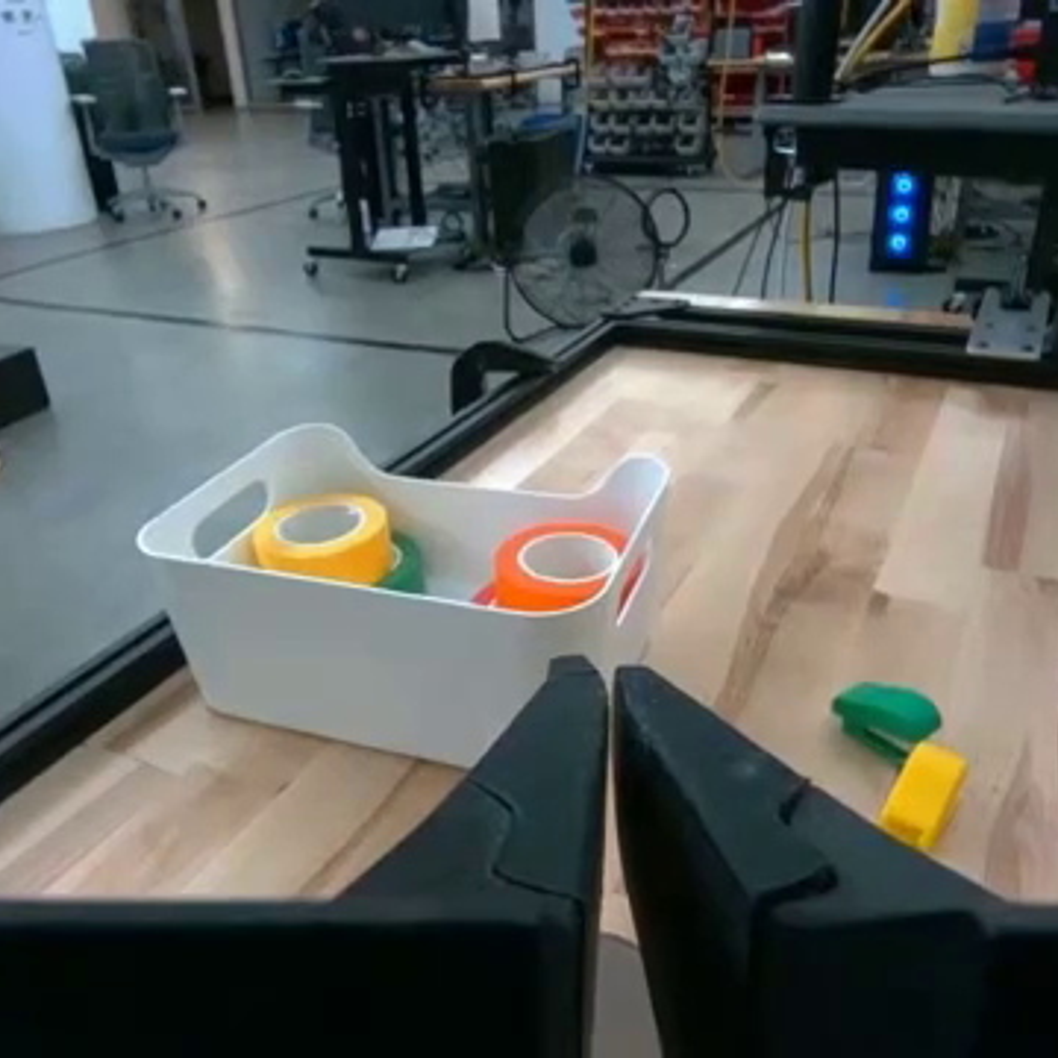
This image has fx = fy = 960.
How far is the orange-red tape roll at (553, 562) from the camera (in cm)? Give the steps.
Physical span: about 5.1 cm
Opposite edges: (495, 567), (615, 567)
Apparent span = 615 - 495 = 120 px
Depth = focal length * physical span / apparent span = 960 * 5.1 / 120 = 40.8 cm
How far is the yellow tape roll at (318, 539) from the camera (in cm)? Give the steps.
Physical span: about 6.2 cm
Opposite edges: (254, 539), (389, 539)
Apparent span = 389 - 254 = 135 px
Depth = focal length * physical span / apparent span = 960 * 6.2 / 135 = 44.1 cm
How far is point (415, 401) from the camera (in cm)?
299.8
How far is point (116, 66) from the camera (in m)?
4.499
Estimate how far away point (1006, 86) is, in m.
1.112
